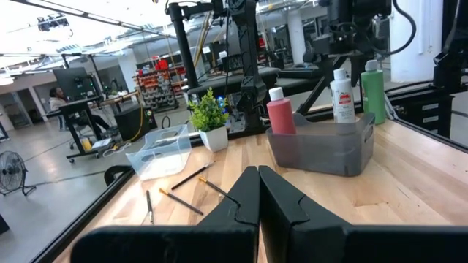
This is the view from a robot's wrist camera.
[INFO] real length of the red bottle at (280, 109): 4.0 inches
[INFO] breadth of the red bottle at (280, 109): 2.0 inches
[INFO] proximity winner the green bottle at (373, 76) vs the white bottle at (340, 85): the white bottle
